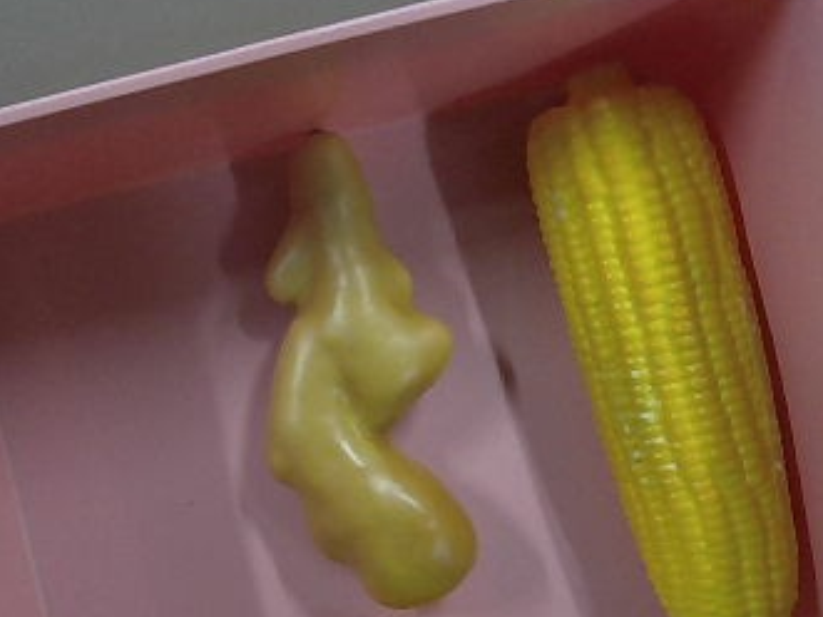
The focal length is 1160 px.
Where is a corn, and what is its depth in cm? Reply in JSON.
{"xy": [630, 200], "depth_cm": 30.5}
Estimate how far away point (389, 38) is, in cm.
26.2
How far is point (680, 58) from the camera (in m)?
0.318
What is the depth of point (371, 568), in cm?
32.3
